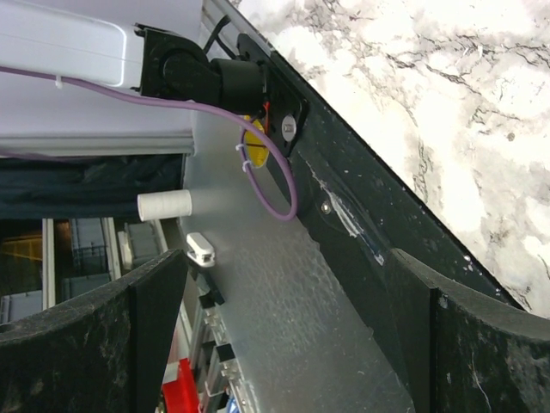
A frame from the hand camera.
Question: I'm trying to figure out if the spot at pixel column 373, row 292 or the spot at pixel column 27, row 223 is closer to the camera. Which?
A: the spot at pixel column 27, row 223 B: the spot at pixel column 373, row 292
Answer: B: the spot at pixel column 373, row 292

Question: Tell me the distance from the viewpoint to the spot at pixel column 433, row 54.
A: 17.2in B: 31.6in C: 9.3in D: 5.0in
Answer: C: 9.3in

Question: Compare the depth of the spot at pixel column 500, row 103 and the spot at pixel column 88, row 256; which is closer to the camera?
A: the spot at pixel column 500, row 103 B: the spot at pixel column 88, row 256
Answer: A: the spot at pixel column 500, row 103

Question: Is the distance from the camera to the spot at pixel column 515, row 391 greater than the distance to the spot at pixel column 327, row 340?
A: Yes B: No
Answer: B: No

